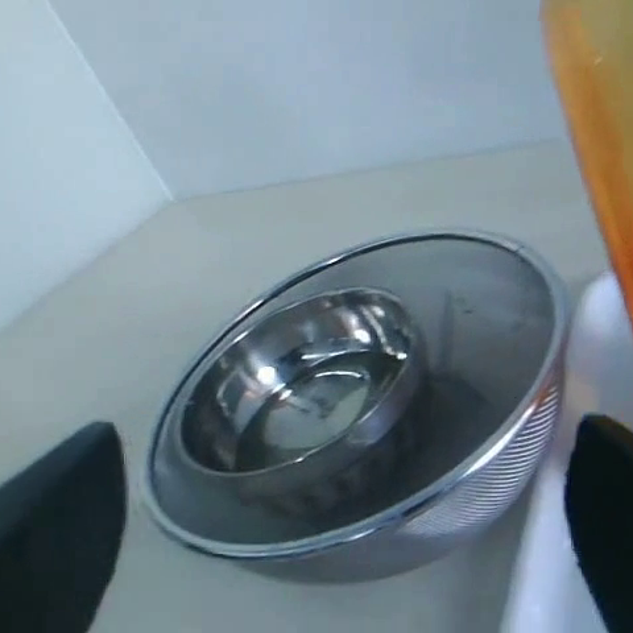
Approach-axis distance from fingertips to the small bowl at 303,376, please. Answer in a sentence.

The small bowl at 303,376 lies ahead of the gripper tips, along the gripper axis, by 233 millimetres.

can u tell if the small bowl at 303,376 is left or right of gripper
Answer in a sentence.

The small bowl at 303,376 lies to the gripper's left.

Give me the fingertip distance to the tray at 561,529. Reply in plain English.

Straight-line range from the fingertips to the tray at 561,529: 44 millimetres.

